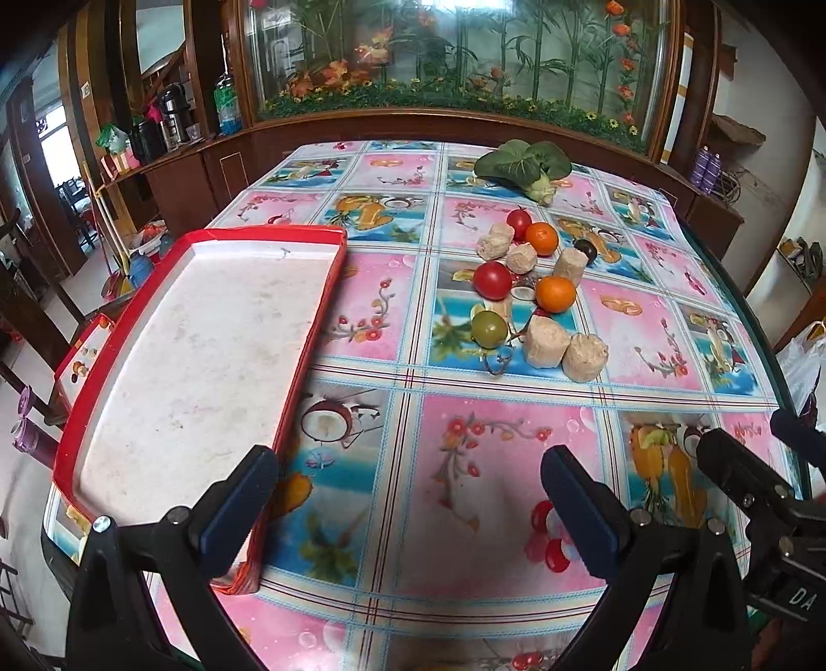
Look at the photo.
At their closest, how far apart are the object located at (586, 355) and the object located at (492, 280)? Approx. 7 centimeters
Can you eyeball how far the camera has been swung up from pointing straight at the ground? Approx. 41°
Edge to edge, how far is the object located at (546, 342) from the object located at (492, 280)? Approx. 4 centimeters
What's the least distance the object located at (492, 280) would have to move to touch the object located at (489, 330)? Approx. 3 centimeters
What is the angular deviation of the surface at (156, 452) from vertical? Approx. 89°
